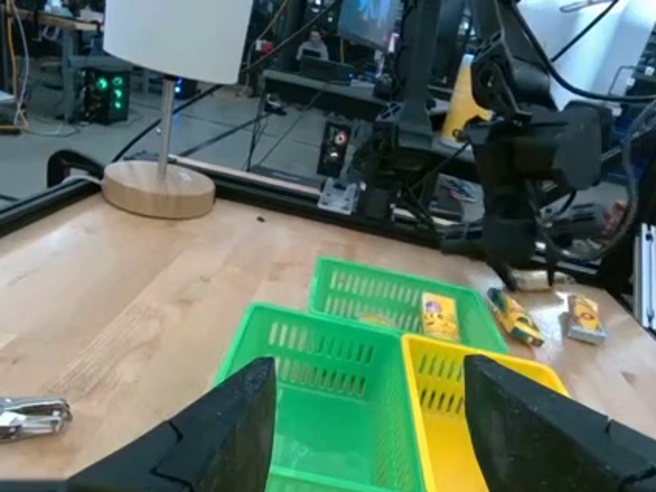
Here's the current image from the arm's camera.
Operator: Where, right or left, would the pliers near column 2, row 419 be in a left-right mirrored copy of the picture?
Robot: right
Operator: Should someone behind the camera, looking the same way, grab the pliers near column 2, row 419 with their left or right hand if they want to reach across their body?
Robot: right
